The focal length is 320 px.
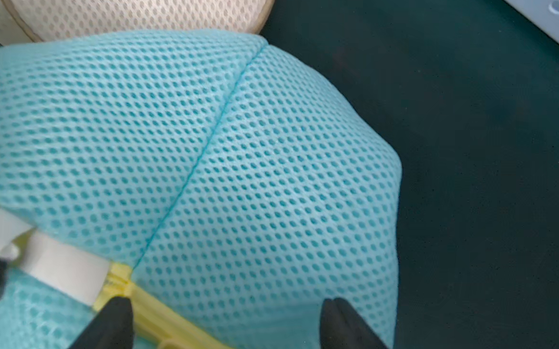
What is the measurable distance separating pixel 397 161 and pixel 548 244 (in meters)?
0.150

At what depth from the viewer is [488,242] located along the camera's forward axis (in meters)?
0.227

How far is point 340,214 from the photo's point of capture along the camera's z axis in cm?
12.1

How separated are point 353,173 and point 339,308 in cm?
4.7

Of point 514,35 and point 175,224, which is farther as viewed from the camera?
point 514,35

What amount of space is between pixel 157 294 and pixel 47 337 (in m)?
0.032

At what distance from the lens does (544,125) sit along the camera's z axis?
0.235 metres

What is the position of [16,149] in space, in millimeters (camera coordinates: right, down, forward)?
(-78, -6, 83)

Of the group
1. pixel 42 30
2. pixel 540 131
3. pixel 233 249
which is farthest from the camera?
pixel 540 131

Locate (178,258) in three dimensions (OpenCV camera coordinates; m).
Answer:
(-0.033, 0.025, 0.102)

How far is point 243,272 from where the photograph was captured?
10.8cm

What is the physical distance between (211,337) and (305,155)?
0.065 metres

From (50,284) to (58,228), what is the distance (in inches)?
0.57

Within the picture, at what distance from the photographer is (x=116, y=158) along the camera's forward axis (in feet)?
0.315

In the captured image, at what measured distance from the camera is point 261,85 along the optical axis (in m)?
0.126

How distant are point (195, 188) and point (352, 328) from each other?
0.058m

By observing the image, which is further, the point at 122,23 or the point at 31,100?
the point at 122,23

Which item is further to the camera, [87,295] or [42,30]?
[42,30]

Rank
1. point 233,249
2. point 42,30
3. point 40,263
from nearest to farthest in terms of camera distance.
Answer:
point 40,263
point 233,249
point 42,30

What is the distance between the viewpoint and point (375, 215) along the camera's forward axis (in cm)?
12.6

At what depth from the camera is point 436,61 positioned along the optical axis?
0.747 ft

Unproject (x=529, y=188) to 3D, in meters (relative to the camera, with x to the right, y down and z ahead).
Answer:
(0.150, 0.006, 0.232)

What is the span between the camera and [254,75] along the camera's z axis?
0.126m
